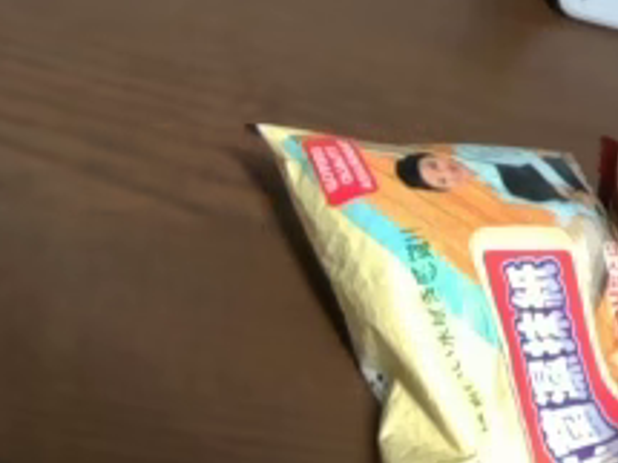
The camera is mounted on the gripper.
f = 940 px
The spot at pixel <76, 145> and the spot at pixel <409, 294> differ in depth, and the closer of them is the spot at pixel <409, 294>.
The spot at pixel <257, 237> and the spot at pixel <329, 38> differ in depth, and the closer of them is the spot at pixel <257, 237>.
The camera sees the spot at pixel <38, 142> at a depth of 33.0 cm.
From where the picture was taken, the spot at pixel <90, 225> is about 31.1 cm away.
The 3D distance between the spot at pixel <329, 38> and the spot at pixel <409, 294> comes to 18.3 cm.
